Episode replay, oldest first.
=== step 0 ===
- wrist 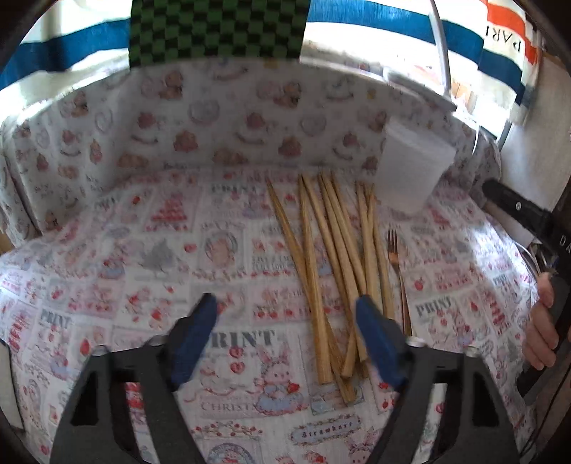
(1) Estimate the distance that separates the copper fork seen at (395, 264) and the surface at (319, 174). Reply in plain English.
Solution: The direct distance between the copper fork seen at (395, 264) and the surface at (319, 174) works out to 0.155 metres.
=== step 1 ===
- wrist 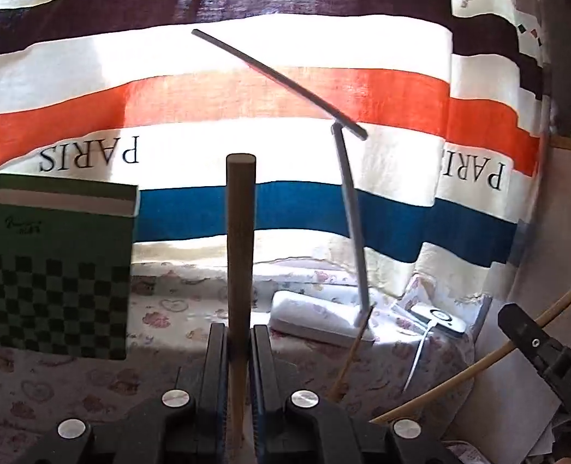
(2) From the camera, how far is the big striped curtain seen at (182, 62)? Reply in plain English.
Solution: The camera is separated from the big striped curtain seen at (182, 62) by 0.346 metres.
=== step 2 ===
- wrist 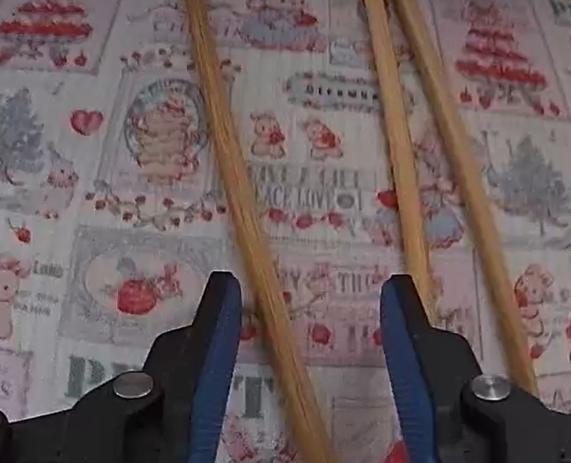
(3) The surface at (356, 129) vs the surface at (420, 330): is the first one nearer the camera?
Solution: no
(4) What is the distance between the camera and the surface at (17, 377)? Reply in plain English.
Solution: Relative to the camera, the surface at (17, 377) sits at a depth of 0.124 metres.
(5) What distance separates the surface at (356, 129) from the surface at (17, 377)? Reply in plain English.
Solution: The real-world distance between the surface at (356, 129) and the surface at (17, 377) is approximately 0.127 metres.
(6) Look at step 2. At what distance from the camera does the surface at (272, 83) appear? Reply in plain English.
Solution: Seen from the camera, the surface at (272, 83) lies at a depth of 0.168 metres.
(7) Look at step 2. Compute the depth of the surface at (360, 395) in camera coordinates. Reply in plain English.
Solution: The camera is separated from the surface at (360, 395) by 0.133 metres.
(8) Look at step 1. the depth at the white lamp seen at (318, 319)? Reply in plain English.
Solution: The distance from the camera to the white lamp seen at (318, 319) is 0.384 metres.
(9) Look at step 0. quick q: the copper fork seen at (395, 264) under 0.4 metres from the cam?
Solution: yes
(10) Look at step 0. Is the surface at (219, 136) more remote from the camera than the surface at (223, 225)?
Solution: yes
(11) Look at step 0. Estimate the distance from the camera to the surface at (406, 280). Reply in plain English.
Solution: The surface at (406, 280) is at a depth of 0.180 metres.
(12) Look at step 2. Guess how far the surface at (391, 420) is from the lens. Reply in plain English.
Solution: From the lens, the surface at (391, 420) is about 0.131 metres away.
